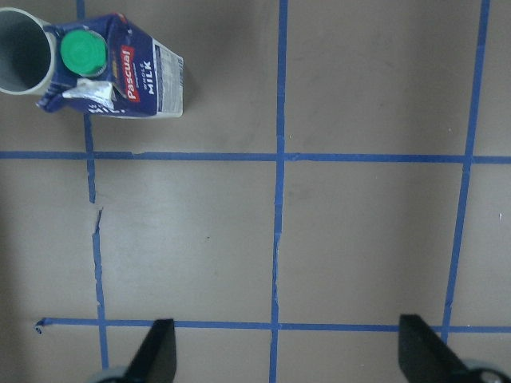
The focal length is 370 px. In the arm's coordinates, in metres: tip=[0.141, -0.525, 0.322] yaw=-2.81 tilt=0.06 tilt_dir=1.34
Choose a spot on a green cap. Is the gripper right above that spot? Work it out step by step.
Green cap: pixel (82, 47)
Going straight down, the gripper lands at: (274, 200)
Gap right in the picture ≈ -0.139 m
Gap up in the picture ≈ 0.149 m
Picture right, in the arm's axes = (cos(yaw), sin(yaw)) = (cos(-2.81), sin(-2.81)) = (-0.946, -0.326)
Picture up, in the arm's axes = (-sin(yaw), cos(yaw)) = (0.326, -0.946)
Move = gap right * picture right + gap up * picture up = -0.139 * (-0.946, -0.326) + 0.149 * (0.326, -0.946) = (0.180, -0.096) m
New position = tip + move = (0.141, -0.525) + (0.180, -0.096) = (0.321, -0.621) m
Length of the move = sqrt(0.180^2 + (-0.096)^2) = 0.204 m
Lined up (within 0.02 m)? 0.204 >= 0.02, so no
